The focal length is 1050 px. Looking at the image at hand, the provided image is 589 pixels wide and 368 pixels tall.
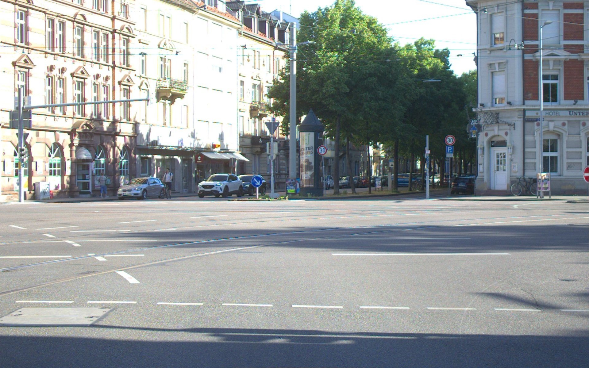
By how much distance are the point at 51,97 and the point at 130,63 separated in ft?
37.0

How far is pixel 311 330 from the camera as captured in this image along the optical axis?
30.6 ft

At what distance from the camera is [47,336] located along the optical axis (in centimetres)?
879

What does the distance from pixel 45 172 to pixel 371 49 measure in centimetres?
2211

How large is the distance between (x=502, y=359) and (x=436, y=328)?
1350 millimetres

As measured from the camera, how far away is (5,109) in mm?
58890

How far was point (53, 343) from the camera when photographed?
8.49m

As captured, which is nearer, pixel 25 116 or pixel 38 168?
pixel 25 116

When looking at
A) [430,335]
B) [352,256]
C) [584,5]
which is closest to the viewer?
[430,335]

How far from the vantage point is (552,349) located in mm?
8735

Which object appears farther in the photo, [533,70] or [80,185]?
[80,185]

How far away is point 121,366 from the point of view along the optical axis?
7.74 m

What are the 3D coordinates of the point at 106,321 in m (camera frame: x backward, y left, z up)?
(-9.70, 1.72, -1.30)

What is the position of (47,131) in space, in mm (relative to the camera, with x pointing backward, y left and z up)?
(-63457, 14817, 2950)

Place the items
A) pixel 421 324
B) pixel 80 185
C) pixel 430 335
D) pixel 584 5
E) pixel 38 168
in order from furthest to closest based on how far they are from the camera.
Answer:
pixel 80 185 > pixel 38 168 > pixel 584 5 > pixel 421 324 > pixel 430 335

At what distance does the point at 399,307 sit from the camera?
434 inches

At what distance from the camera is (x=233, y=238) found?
20.4 meters

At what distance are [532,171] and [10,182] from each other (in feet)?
95.4

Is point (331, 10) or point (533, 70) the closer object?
point (533, 70)

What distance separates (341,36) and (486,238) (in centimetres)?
4866

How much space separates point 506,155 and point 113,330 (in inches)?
2048

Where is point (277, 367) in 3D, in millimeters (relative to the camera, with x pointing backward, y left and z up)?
(-7812, 115, -1380)

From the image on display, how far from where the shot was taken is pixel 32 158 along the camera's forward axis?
58.1 meters
